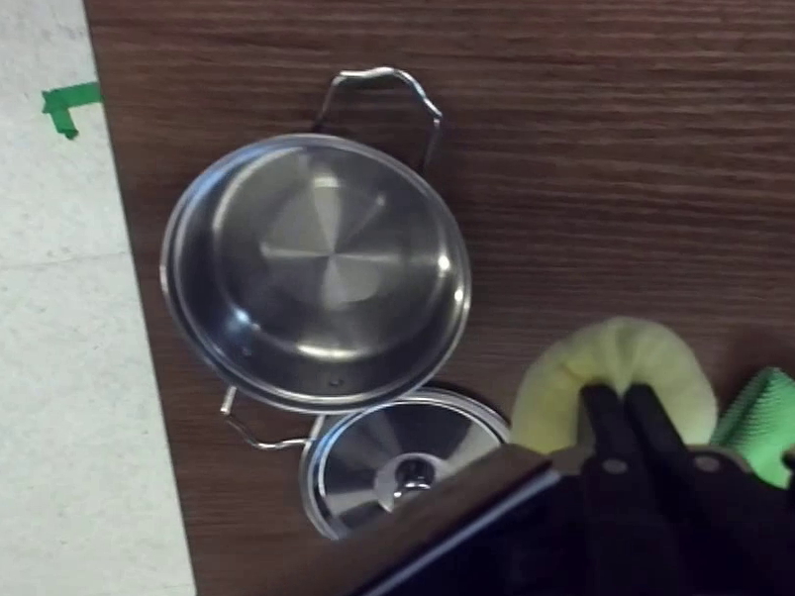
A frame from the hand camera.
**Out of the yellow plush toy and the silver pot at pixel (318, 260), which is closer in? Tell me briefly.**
It's the yellow plush toy.

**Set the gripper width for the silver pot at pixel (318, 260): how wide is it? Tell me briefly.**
About 10.0 cm across.

